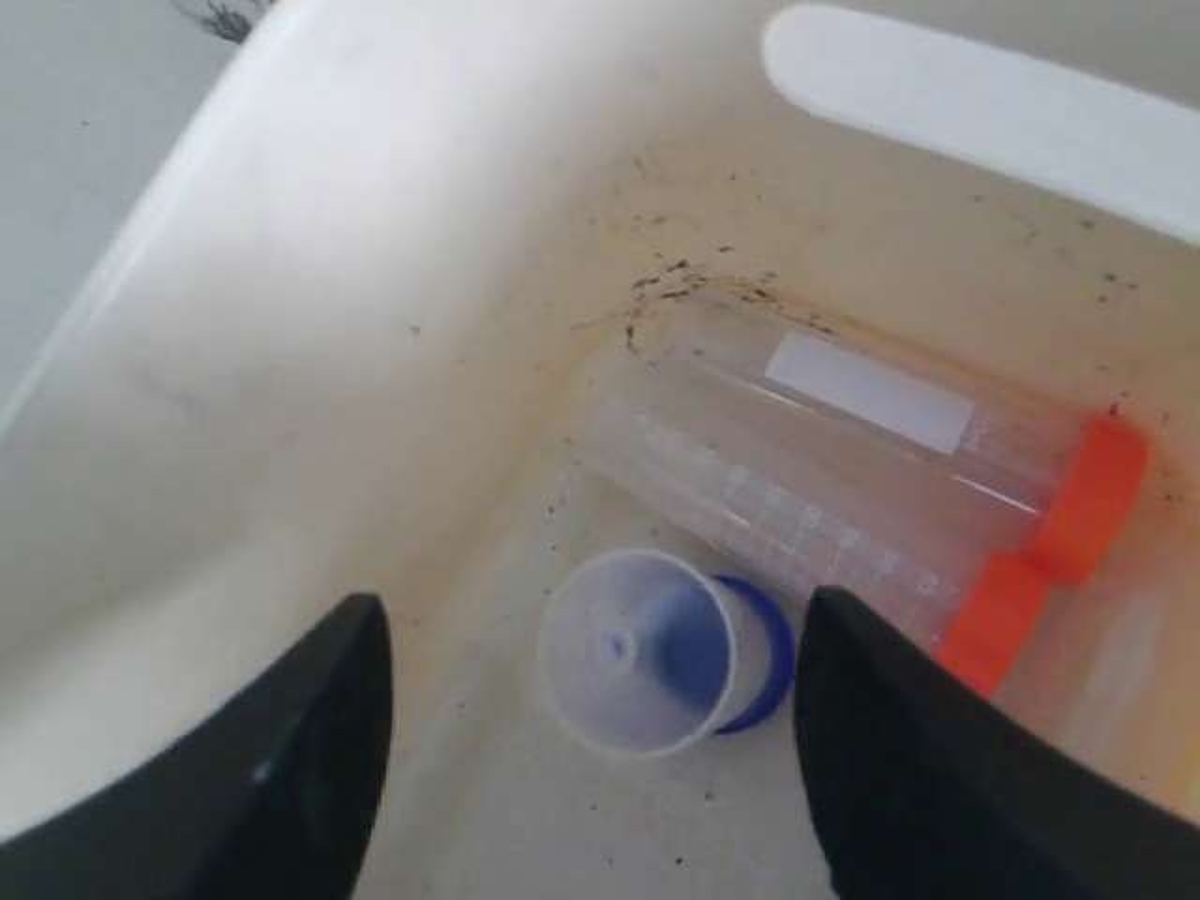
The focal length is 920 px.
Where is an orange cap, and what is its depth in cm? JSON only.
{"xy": [1090, 510], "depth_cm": 19.6}
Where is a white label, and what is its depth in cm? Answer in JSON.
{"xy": [919, 411], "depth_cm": 22.6}
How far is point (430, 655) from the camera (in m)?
0.242
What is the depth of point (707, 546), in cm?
23.2
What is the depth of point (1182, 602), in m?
0.205
